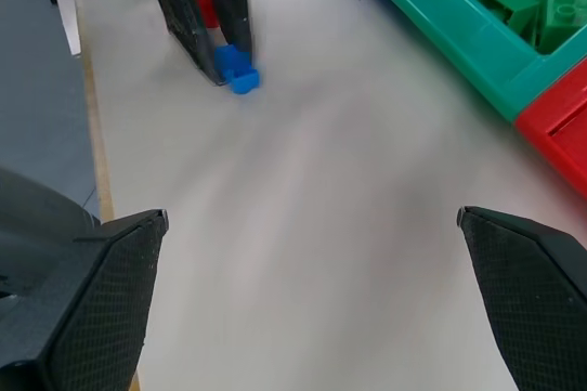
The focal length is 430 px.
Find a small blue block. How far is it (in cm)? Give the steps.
Pixel: (232, 61)
Edge pixels: (225, 45), (248, 91)
Size in pixels = √((248 - 225)² + (91 - 45)²) = 51 px
True size ≈ 2.8 cm
Distance = focal length × true size / size in pixels = 430 × 2.8 / 51 = 23.6 cm
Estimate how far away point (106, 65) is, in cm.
25.5
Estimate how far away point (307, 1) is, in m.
0.299
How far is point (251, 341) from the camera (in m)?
0.159
